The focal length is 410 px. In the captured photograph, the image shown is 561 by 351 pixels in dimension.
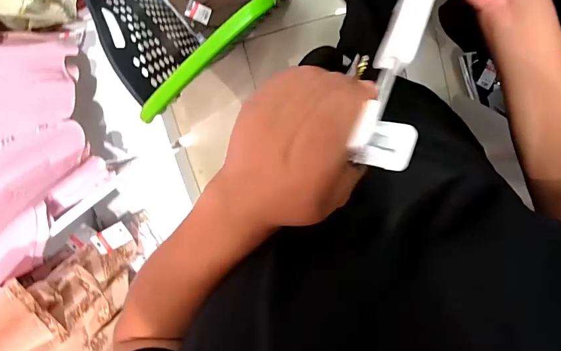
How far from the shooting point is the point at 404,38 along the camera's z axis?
183mm

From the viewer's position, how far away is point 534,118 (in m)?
0.29

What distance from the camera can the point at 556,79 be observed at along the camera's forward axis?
267 millimetres

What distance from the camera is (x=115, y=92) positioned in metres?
1.27

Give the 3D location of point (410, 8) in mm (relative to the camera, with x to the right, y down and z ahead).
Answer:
(62, -84, 183)

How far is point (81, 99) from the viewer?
1.25 meters

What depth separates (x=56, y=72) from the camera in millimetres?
825

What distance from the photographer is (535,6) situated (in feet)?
0.80

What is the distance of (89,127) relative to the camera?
126.8cm

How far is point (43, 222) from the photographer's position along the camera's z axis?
653mm
